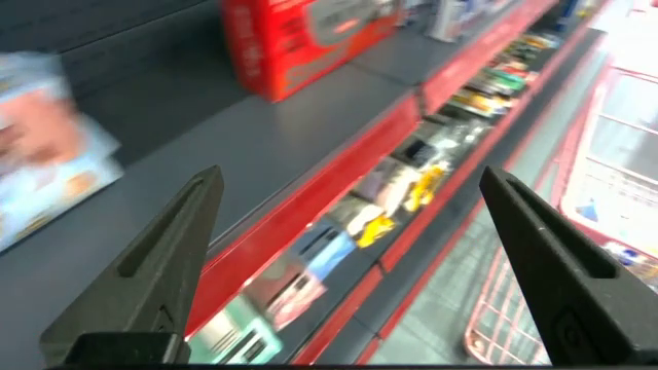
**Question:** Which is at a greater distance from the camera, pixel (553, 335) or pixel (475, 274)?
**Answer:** When pixel (553, 335) and pixel (475, 274) are compared by camera distance, the farther is pixel (475, 274).

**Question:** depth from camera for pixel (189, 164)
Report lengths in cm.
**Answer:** Pixel (189, 164) is at a depth of 31.6 centimeters.

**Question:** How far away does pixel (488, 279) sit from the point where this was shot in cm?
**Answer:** The depth of pixel (488, 279) is 108.6 centimeters.

